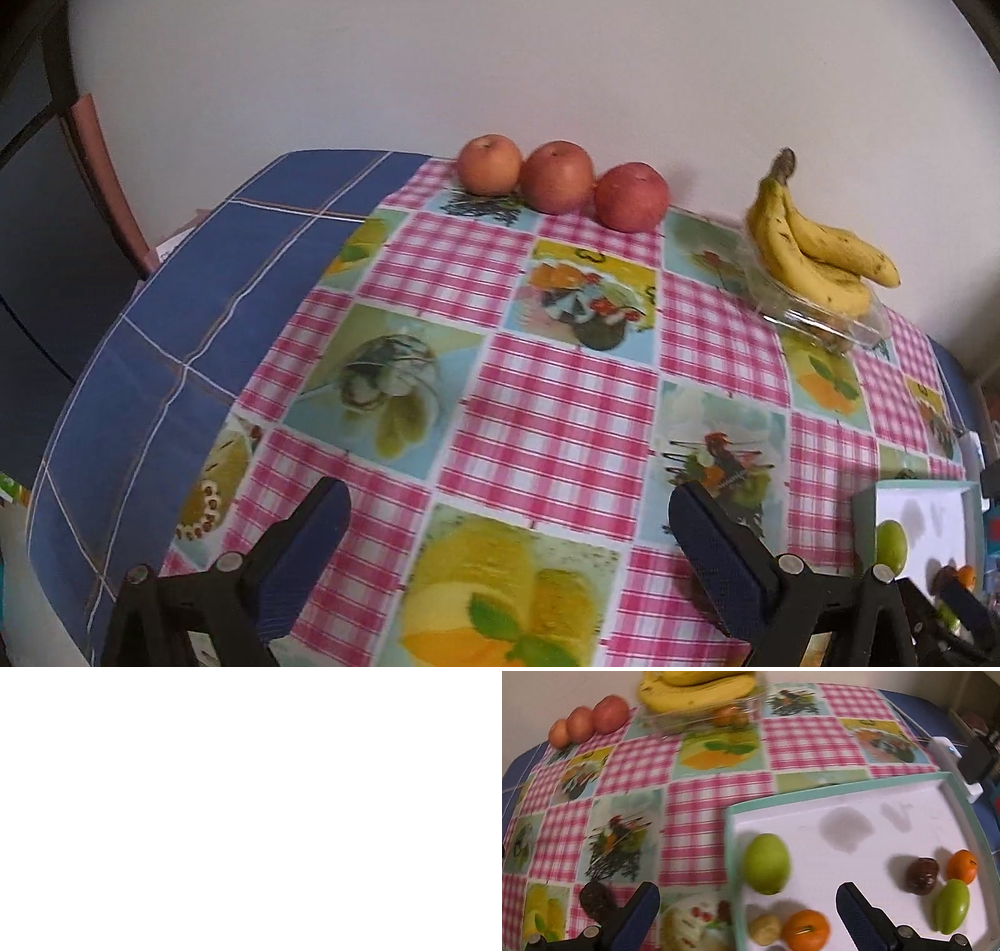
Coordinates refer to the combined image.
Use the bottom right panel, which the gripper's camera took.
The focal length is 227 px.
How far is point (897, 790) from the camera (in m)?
0.218
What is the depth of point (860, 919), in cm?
7.9
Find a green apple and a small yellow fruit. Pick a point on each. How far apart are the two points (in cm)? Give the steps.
Green apple: pixel (767, 863), depth ≈ 16.6 cm
Small yellow fruit: pixel (764, 929), depth ≈ 15.5 cm
Difference in the image plane ≈ 5.0 cm
Depth difference = 16.6 - 15.5 = 1.1 cm
Total distance = √(difference in the image plane² + depth difference²) = √(5.0² + 1.1²) = 5.1 cm
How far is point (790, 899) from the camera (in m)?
0.184
